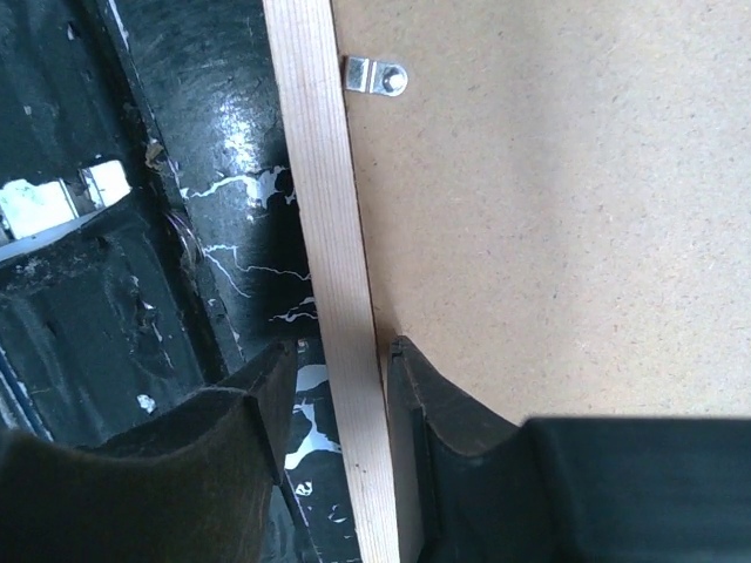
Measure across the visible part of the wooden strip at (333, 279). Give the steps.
Real size ≈ 1.4 cm
Edge pixels: (312, 283), (366, 275)
Size in pixels = √((366 - 312)² + (283 - 275)²) = 55 px
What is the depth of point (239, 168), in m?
0.143
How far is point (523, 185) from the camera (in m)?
0.136
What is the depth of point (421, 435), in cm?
7.6
